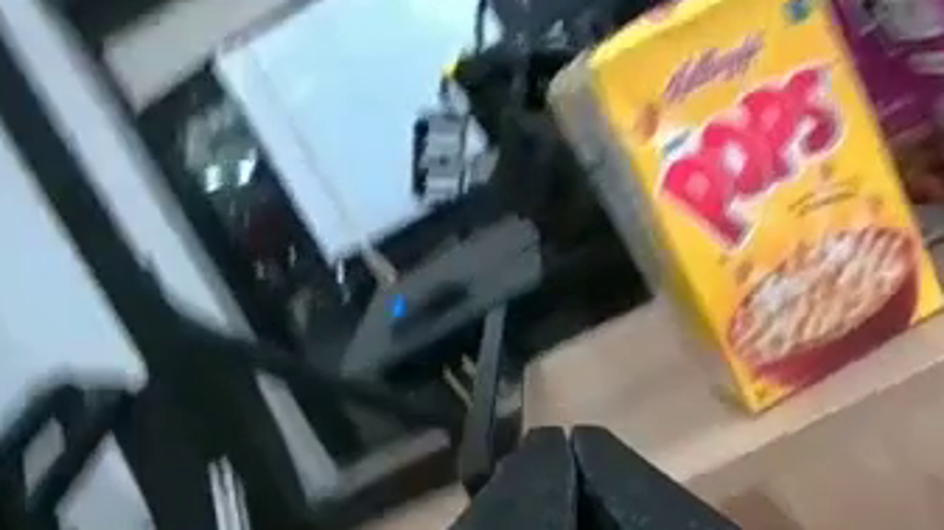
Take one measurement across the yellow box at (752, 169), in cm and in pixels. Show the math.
Actual size ≈ 12.3 cm
Endpoints: (663, 8), (856, 357)
Size in the image = √((856 - 663)² + (357 - 8)²) = 399 px
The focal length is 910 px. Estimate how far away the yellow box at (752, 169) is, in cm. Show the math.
Depth = focal length × actual size / size in the image = 910 × 12.3 / 399 = 28.1 cm
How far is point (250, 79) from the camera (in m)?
3.686
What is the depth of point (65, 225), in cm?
75.1
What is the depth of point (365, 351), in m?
1.229
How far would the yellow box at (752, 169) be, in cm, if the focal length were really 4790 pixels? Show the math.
Depth = focal length × actual size / size in the image = 4790 × 12.3 / 399 = 147.7 cm
